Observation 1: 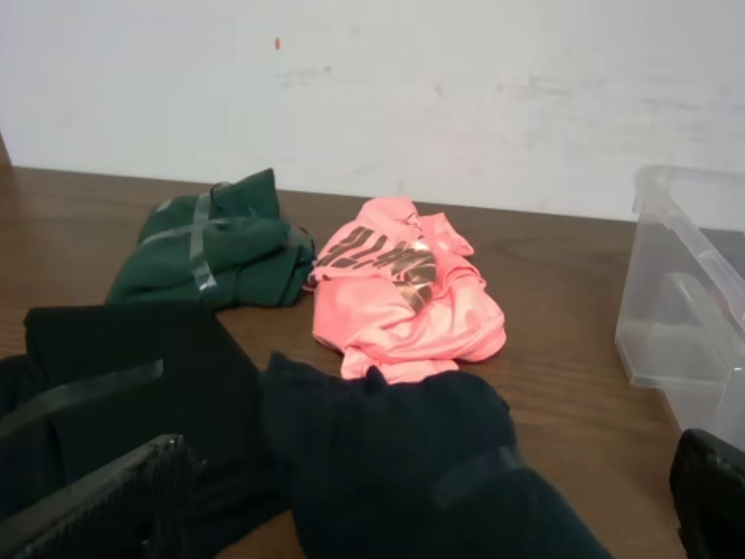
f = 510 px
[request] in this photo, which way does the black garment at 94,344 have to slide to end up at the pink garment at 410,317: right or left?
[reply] Right
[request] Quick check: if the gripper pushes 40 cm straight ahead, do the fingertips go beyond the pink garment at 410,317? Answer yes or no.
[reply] Yes
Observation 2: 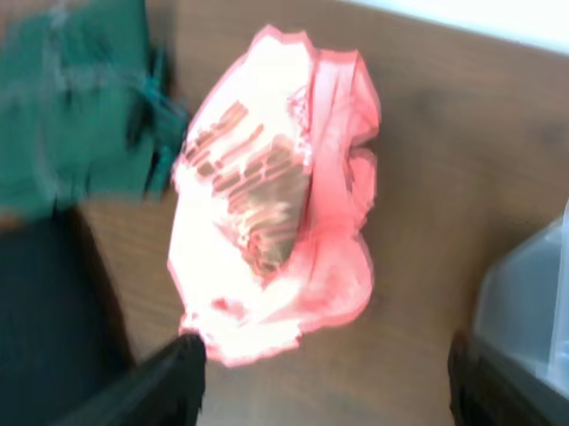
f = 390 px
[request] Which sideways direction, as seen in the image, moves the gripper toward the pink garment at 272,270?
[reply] Left
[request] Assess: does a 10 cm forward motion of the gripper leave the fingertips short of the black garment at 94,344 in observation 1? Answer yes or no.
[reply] Yes
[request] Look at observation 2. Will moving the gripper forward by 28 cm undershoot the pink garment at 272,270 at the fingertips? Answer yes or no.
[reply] No
